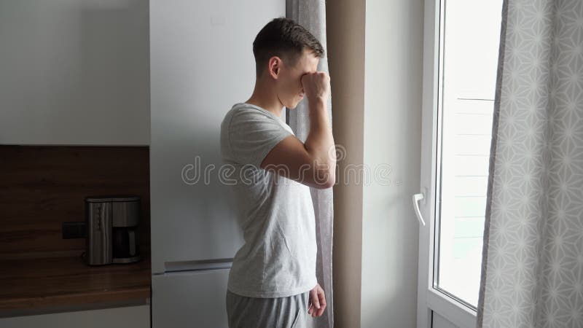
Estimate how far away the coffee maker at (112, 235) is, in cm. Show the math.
Edge pixels: (112, 197), (112, 263)
Actual size ~ 26.9 cm
Apparent size = 263 - 197 = 66 px
Focal length ~ 400 px
Depth = focal length * actual size / apparent size = 400 * 26.9 / 66 = 163.0 cm
